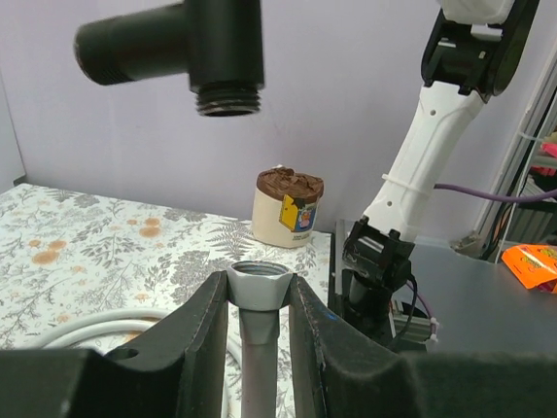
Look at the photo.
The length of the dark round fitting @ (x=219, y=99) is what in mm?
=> 19 mm
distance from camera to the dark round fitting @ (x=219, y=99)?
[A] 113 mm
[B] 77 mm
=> A
